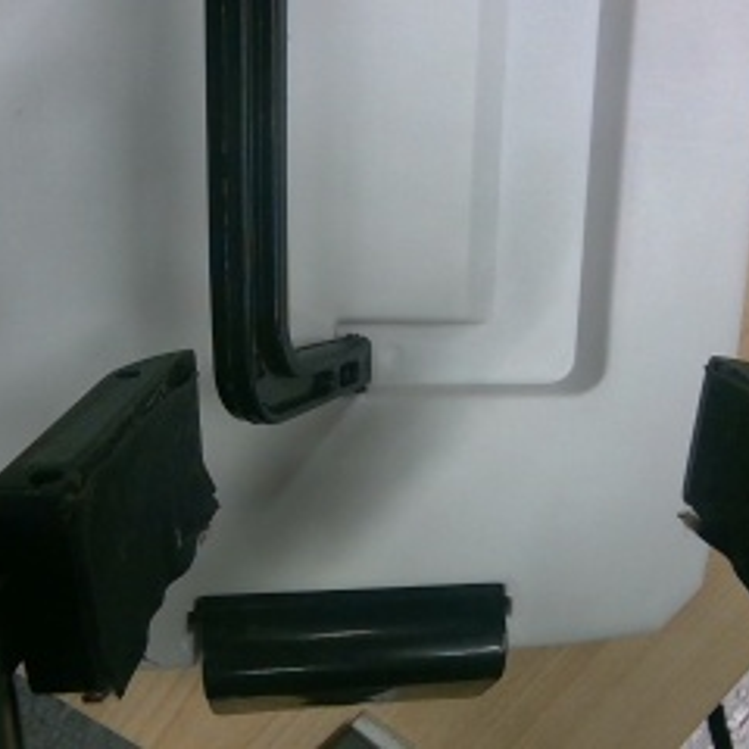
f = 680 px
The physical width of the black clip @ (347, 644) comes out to 0.026m.
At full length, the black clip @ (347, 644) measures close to 0.068m.
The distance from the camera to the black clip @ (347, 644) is 0.148m.
